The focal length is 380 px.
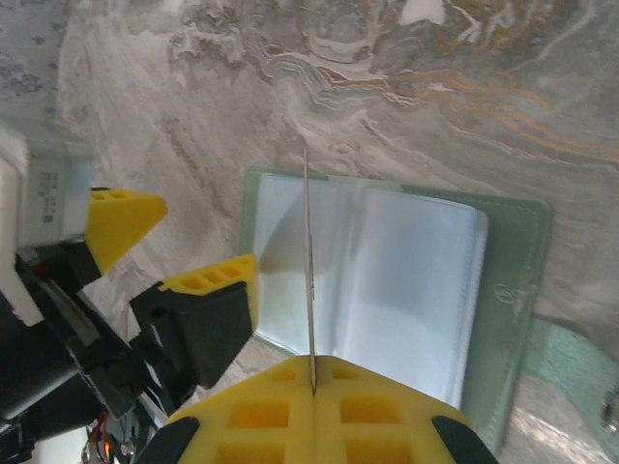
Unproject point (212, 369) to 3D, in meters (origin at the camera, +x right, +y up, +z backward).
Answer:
(-0.048, -0.067, -0.185)

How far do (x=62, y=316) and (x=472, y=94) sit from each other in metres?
0.189

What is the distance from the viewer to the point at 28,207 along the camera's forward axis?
0.450 ft

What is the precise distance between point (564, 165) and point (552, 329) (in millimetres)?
57

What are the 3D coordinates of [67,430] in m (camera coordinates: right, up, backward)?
(-0.236, -0.193, -0.363)

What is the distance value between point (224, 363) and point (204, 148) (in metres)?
0.157

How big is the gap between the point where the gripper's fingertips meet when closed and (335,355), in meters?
0.107

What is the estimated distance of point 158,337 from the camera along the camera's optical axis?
0.155 meters

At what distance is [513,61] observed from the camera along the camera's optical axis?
13.9cm

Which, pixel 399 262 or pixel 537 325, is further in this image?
pixel 399 262

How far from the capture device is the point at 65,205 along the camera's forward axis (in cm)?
14.8

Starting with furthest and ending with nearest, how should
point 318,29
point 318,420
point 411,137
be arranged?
point 318,29
point 411,137
point 318,420

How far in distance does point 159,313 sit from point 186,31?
232 millimetres

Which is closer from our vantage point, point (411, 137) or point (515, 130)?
point (515, 130)

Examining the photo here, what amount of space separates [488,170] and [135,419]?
1.173 ft

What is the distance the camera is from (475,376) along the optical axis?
0.151 m

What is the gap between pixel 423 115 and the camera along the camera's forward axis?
163 mm

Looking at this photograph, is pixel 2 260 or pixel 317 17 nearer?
pixel 2 260

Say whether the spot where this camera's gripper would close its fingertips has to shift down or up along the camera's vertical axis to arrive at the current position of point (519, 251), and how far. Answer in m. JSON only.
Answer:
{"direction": "up", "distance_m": 0.028}

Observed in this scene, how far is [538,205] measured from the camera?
0.443 feet

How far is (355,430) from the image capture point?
6.0 centimetres

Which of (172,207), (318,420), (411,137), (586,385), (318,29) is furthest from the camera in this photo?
(172,207)

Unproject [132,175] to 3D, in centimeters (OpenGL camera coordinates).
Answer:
(-16.8, 5.4, -35.5)

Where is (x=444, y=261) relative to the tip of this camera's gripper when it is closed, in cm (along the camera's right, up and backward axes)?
(5.5, 2.3, -6.5)

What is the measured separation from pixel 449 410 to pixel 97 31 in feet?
1.627

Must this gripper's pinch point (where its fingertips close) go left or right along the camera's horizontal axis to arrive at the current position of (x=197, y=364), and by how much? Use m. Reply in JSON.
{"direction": "left", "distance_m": 0.054}

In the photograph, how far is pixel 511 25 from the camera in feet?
0.457
